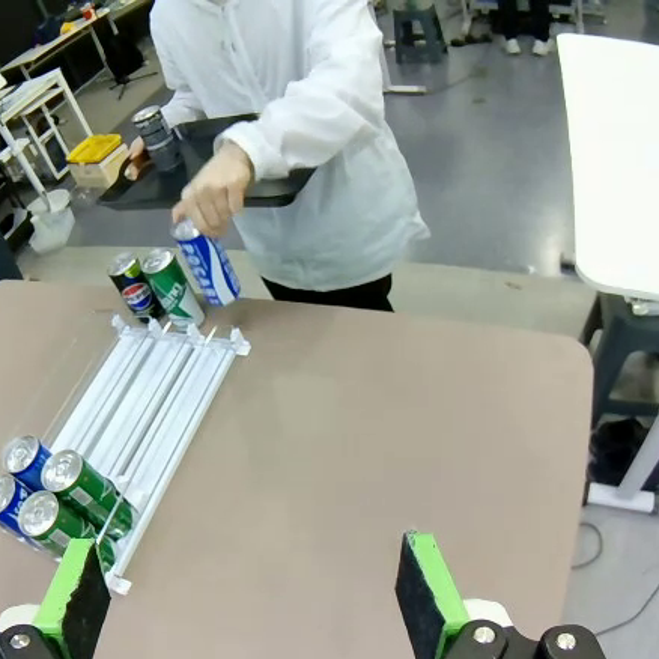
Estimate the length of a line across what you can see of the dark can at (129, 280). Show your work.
Physical size ≈ 10.8 cm
Endpoints: (117, 255), (148, 318)
Apparent size = √((148 - 117)² + (318 - 255)²) = 70 px
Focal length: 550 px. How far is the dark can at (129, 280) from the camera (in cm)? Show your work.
Distance = focal length × physical size / apparent size = 550 × 10.8 / 70 = 84.9 cm
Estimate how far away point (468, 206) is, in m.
2.235
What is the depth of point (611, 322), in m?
1.212
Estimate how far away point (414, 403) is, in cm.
64.1
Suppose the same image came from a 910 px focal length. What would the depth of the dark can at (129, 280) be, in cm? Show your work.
Distance = focal length × physical size / apparent size = 910 × 10.8 / 70 = 140.4 cm
